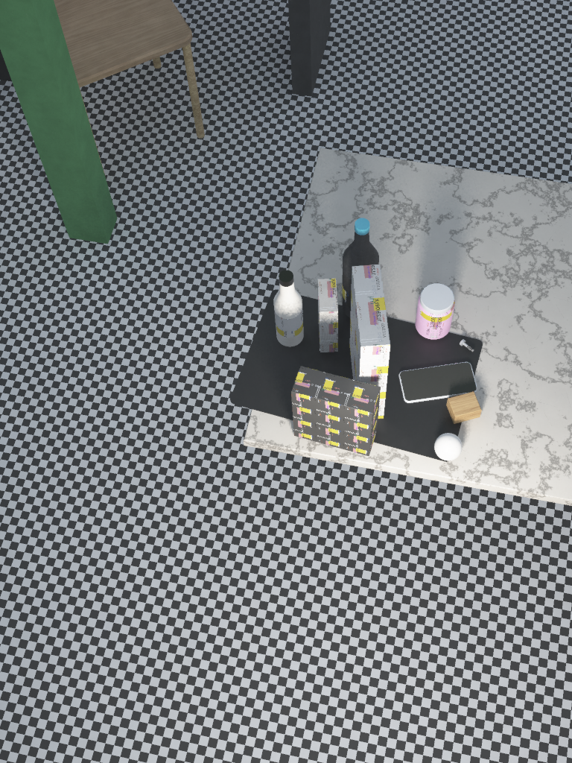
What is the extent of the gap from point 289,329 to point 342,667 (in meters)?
1.04

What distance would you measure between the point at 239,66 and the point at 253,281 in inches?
37.29

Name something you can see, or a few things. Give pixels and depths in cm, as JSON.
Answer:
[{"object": "box", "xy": [369, 329], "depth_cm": 198.1}]

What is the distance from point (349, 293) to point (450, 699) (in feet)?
3.85

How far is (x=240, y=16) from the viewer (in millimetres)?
3997

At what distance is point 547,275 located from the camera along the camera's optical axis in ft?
7.84

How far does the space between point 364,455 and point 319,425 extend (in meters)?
0.13

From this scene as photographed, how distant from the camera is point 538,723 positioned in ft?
8.96

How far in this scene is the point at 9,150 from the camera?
12.221 feet

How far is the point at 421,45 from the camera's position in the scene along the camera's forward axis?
389.1 cm

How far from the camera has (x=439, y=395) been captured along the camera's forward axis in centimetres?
224.4

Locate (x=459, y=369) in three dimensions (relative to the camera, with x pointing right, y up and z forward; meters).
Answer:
(0.372, 0.026, 2.273)

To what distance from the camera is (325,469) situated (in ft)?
10.16

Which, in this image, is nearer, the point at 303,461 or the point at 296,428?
the point at 296,428

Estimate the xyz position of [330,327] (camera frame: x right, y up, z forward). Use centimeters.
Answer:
(9.3, 11.4, 222.3)

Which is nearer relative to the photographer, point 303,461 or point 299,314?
point 299,314

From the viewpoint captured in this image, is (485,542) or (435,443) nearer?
(435,443)

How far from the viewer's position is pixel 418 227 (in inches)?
97.15
